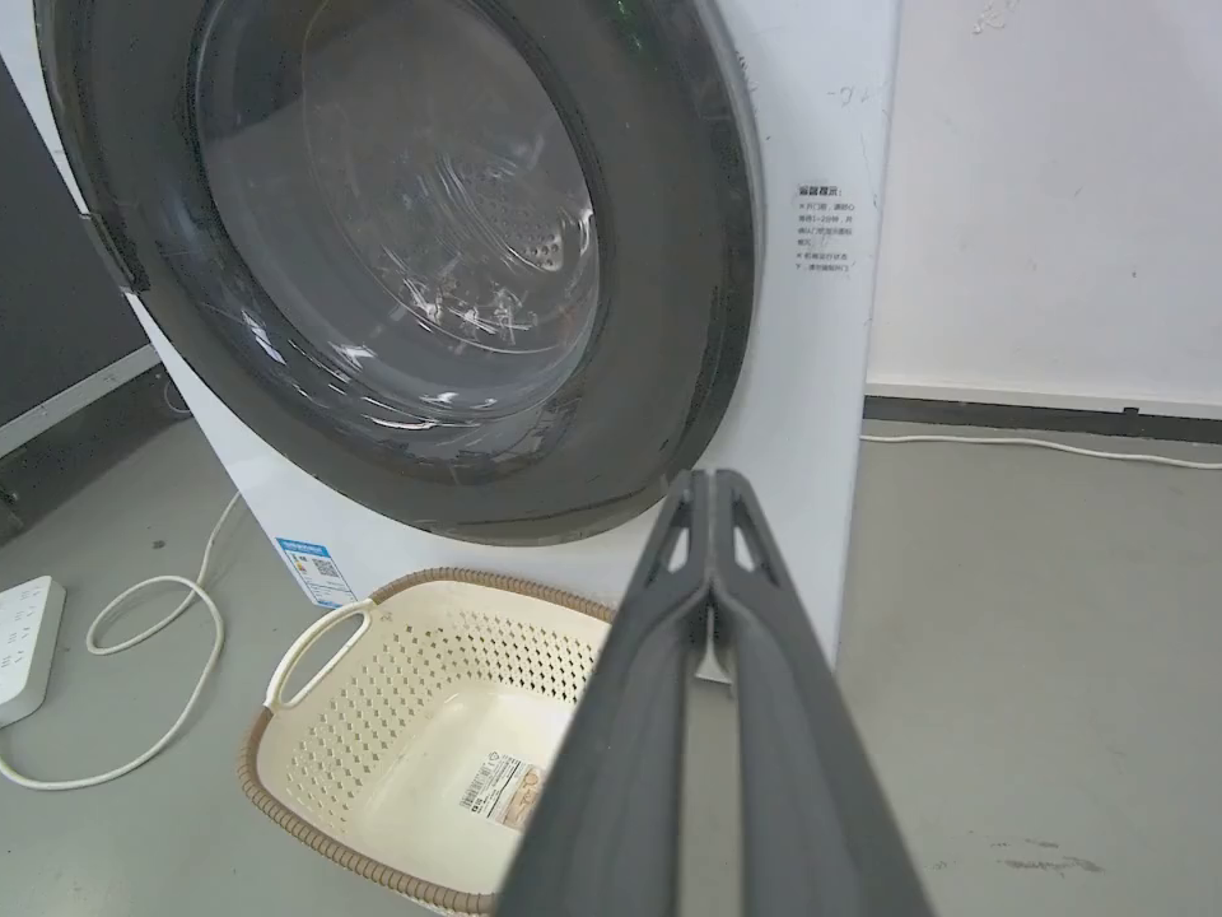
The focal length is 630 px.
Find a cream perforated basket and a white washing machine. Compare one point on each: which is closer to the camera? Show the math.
Cream perforated basket: pixel (396, 759), depth ≈ 59.3 cm
White washing machine: pixel (486, 220), depth ≈ 42.4 cm
Comparison: 42.4 < 59.3
Closer: white washing machine
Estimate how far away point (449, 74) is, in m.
0.366
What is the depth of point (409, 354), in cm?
50.7
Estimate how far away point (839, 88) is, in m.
0.297
